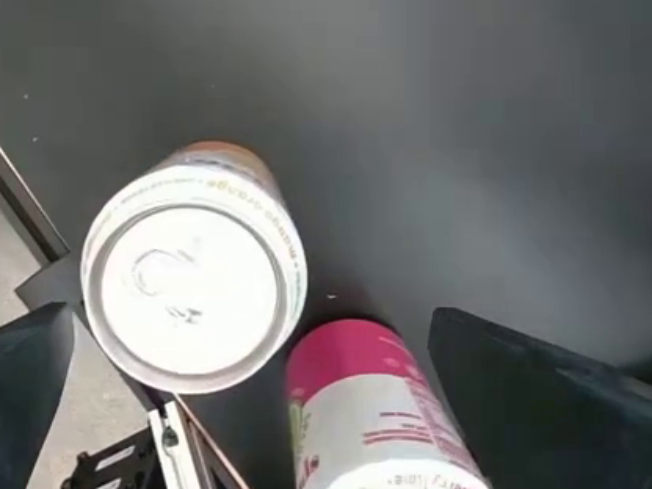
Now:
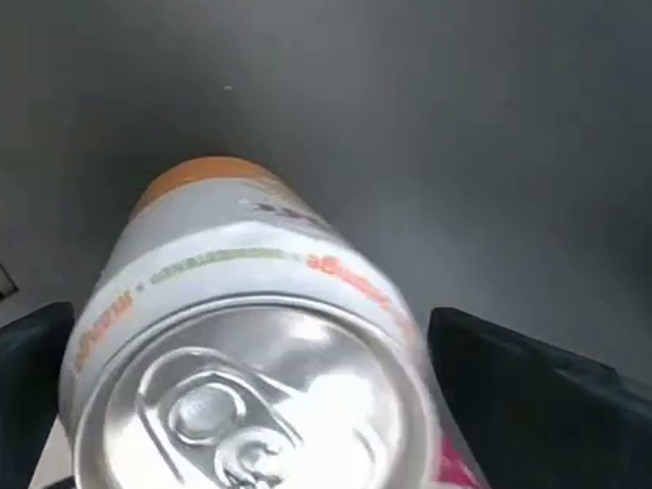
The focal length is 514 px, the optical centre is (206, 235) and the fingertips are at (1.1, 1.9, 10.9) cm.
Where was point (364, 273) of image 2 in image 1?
[256, 197]
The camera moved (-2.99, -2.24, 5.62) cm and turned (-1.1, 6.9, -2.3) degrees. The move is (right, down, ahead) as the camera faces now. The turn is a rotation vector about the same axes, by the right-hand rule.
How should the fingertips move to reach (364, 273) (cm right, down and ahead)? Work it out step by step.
Match in image 1: (256, 197)
Lens distortion: small
With the camera's turn undone = (256, 197) rotated by (1.1, -6.9, 2.3) degrees = (196, 188)
Shift in x = 196 − 364 = -168 px
Pixels from centre = 196 − 206 = -10 px
Depth = (focal length × move right − pixels from centre × move ahead) ÷ shift = (514 × (-2.99) − (-10) × 5.62) ÷ (-168) = (-1536.86 − (-56.2)) ÷ (-168) = -1480.66 ÷ (-168) = 8.8 cm
Right of the camera = (x − centre x) × depth ÷ focal length = (364 − 206) × 8.8 ÷ 514 = 2.7 cm
Down from the camera = (y − centre y) × depth ÷ focal length = (273 − 235) × 8.8 ÷ 514 = 0.7 cm
From the fingertips = (right, down, depth) − fingertips = (2.7, 0.7, 8.8) − (1.1, 1.9, 10.9) = (1.6, -1.2, -2.1) cm
Between the fingers? no
